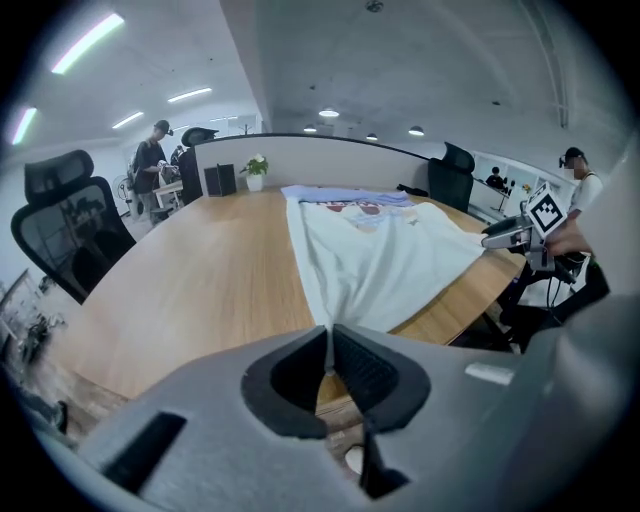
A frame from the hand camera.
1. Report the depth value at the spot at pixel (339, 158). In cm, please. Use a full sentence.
The spot at pixel (339, 158) lies at roughly 71.1 centimeters from the camera.
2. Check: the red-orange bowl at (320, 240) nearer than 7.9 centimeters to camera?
I don't see the red-orange bowl anywhere in the frame.
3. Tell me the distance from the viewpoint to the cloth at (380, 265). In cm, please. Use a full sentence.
The camera sees the cloth at (380, 265) at a depth of 19.0 centimeters.
